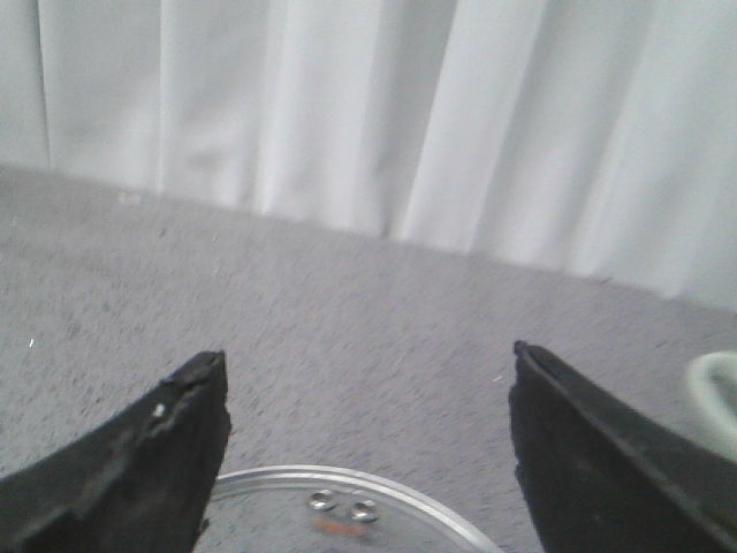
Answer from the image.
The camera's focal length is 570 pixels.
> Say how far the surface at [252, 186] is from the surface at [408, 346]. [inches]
11.1 in
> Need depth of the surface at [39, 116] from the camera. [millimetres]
638 mm
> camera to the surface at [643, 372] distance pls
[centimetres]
45.6 cm
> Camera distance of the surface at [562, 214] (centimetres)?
56.7 cm
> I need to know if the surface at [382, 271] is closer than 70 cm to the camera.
yes
